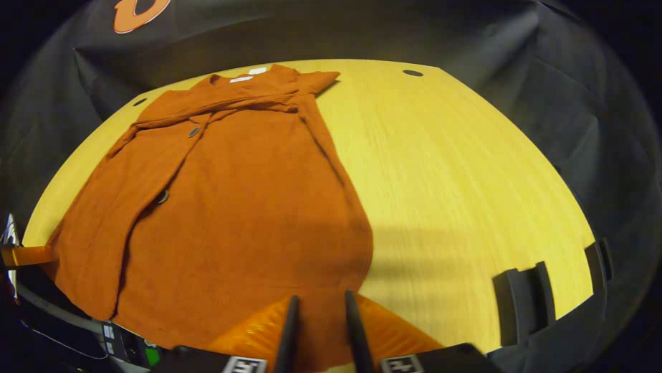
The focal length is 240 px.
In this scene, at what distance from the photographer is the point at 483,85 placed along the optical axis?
610 mm

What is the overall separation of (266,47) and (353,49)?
26.4 centimetres

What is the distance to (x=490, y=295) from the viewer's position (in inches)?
5.26

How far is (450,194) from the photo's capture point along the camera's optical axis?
213mm

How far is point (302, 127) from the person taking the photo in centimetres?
29.5

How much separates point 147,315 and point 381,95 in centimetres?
47.9

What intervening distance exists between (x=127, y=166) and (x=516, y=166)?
1.895 feet

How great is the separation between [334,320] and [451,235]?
0.126 metres

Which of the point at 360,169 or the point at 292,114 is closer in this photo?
the point at 360,169

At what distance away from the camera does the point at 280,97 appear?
1.107ft

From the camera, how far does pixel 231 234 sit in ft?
0.580

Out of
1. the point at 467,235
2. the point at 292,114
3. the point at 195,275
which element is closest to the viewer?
the point at 195,275

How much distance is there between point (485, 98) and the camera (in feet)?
2.109

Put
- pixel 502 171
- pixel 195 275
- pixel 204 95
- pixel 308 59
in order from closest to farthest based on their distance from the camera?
pixel 195 275, pixel 502 171, pixel 204 95, pixel 308 59

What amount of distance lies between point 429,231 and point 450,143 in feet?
0.541

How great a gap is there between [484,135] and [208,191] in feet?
1.283

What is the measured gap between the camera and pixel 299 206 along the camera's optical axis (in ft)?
0.657

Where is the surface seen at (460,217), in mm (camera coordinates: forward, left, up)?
(191, -122, -31)

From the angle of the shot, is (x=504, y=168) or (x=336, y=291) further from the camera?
(x=504, y=168)

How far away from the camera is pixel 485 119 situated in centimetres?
34.2

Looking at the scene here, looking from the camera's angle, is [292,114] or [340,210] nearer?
[340,210]

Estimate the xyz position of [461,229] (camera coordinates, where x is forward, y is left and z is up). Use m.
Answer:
(0.182, -0.118, -0.042)

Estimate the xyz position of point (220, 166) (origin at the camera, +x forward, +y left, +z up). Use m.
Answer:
(0.241, 0.125, 0.027)
